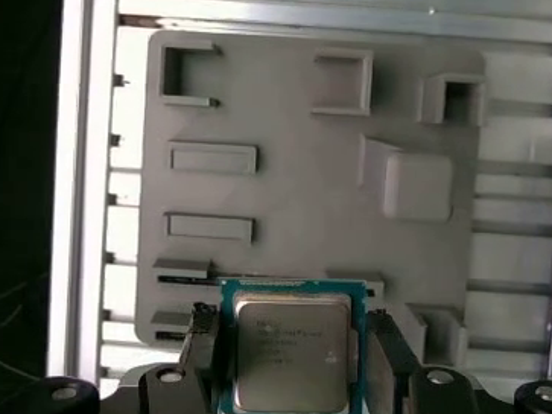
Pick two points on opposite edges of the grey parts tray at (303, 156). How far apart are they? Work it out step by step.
Physical span ≈ 21.5 cm
Edges: (142, 186), (472, 197)
Apparent span = √((472 - 142)² + (197 - 186)²) = 330 px
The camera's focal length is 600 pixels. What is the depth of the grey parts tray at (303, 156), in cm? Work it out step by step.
Depth = focal length × physical span / apparent span = 600 × 21.5 / 330 = 39.1 cm
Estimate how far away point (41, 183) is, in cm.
125.0
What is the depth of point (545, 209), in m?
0.40
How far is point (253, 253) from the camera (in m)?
0.40
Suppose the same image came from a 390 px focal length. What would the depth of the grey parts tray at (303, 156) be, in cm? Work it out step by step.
Depth = focal length × physical span / apparent span = 390 × 21.5 / 330 = 25.4 cm
